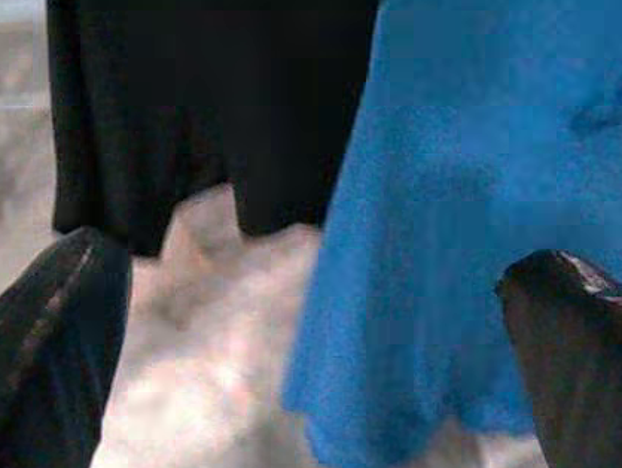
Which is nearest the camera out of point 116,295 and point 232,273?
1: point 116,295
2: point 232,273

1

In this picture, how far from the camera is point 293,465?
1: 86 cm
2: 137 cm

1

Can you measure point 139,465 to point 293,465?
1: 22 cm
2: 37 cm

1

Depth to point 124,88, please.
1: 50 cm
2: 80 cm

1

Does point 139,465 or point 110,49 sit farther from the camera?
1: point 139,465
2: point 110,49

1

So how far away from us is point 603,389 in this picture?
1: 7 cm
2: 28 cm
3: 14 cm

1

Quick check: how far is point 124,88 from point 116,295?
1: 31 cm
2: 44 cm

2

